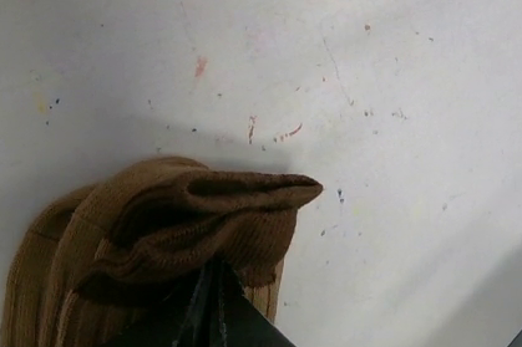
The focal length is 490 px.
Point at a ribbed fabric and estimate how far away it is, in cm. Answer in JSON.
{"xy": [107, 249], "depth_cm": 12.2}
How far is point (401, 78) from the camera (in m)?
0.20
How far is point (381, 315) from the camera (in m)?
0.23
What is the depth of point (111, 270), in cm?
11.9
